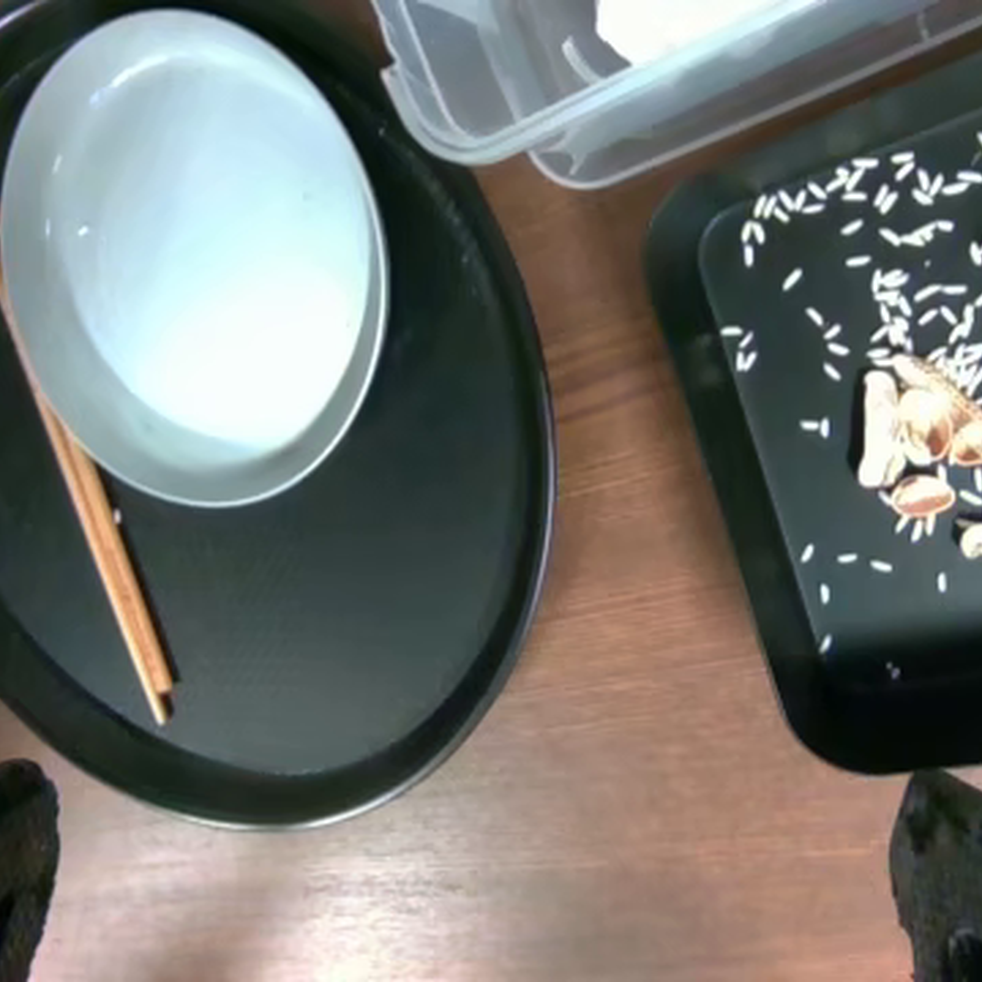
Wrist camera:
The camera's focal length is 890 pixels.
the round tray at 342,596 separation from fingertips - 28.5 centimetres
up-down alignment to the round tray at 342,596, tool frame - Down: 12.5 centimetres
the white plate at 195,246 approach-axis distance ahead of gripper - 29.6 centimetres
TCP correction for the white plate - Left: 11.4 centimetres, up: 1.2 centimetres
